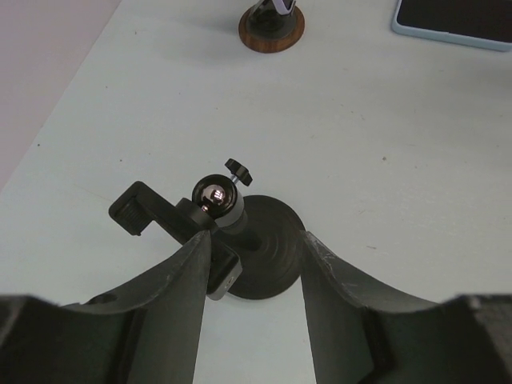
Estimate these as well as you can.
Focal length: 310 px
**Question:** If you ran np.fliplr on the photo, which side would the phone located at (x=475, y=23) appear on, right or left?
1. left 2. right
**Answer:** 1

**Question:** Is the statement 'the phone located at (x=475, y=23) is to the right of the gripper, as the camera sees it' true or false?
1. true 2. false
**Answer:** 1

